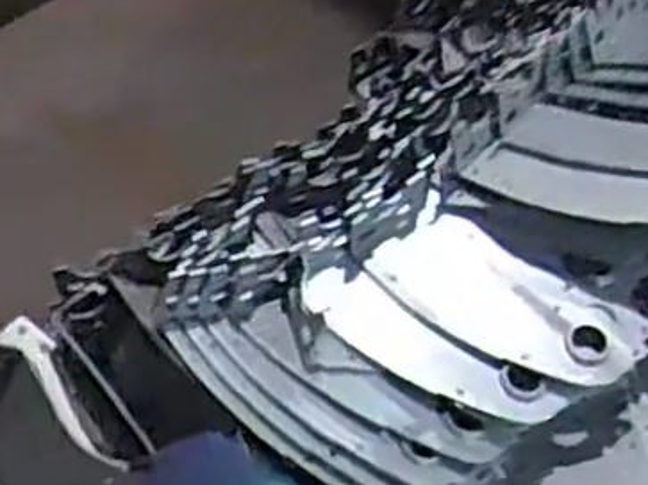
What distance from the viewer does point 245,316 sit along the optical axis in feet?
2.374

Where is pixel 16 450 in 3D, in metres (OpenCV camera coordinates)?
(-0.171, 0.116, 0.672)

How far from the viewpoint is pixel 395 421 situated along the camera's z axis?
2.297 feet

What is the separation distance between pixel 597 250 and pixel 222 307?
242 mm

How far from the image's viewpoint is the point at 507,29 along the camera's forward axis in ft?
3.336

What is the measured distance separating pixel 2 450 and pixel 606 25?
486 millimetres

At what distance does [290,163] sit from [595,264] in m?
0.209

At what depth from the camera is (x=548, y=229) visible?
2.540ft

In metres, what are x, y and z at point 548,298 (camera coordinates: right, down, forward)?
(0.138, 0.035, 0.751)

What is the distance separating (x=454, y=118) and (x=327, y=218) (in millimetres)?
112

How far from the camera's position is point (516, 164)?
78.8cm

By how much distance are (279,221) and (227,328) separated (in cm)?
10.8

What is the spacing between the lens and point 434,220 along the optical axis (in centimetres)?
77.8

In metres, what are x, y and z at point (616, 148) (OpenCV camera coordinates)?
(0.183, -0.058, 0.768)

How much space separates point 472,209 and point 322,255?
100mm

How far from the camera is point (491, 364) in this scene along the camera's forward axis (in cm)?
72.1

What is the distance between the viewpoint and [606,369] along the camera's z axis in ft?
2.344

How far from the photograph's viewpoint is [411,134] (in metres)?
0.803
